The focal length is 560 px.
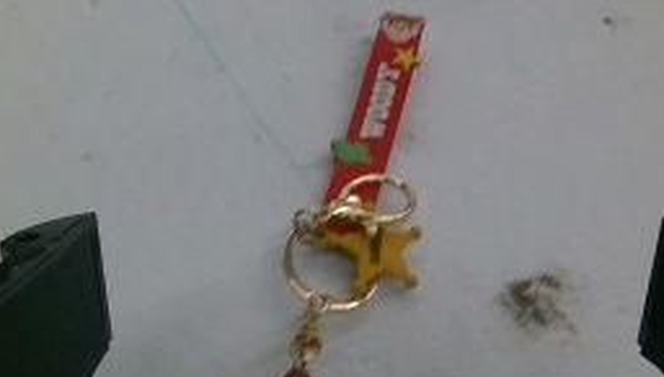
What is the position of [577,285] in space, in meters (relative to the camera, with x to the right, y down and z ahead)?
(0.077, 0.031, 0.177)

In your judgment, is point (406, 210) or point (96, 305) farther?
point (406, 210)

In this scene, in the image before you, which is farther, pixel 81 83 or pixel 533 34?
pixel 533 34

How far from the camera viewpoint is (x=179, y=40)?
235 millimetres

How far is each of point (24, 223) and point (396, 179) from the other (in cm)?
12.1

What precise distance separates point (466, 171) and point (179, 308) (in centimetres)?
10.9

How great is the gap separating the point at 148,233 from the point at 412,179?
91 mm

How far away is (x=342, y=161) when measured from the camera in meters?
0.19

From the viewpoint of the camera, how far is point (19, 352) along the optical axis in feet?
0.23

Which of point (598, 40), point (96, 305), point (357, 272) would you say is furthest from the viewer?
point (598, 40)

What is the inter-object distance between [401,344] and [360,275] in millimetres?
23

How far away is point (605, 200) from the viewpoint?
0.651 ft

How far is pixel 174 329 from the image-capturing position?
0.520ft

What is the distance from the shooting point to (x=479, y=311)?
16.9 cm

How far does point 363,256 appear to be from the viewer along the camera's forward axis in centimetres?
16.8

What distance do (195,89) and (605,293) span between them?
161 mm

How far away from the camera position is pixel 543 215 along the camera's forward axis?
0.19 metres

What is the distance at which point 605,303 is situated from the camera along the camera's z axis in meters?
0.17

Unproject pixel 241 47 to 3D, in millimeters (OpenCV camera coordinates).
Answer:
(-38, -58, 235)

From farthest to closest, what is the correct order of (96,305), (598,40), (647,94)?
1. (598,40)
2. (647,94)
3. (96,305)

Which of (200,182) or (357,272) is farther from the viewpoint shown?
(200,182)

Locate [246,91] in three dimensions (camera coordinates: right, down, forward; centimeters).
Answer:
(-3.3, -3.7, 21.9)

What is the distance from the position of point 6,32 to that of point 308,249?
16.2cm
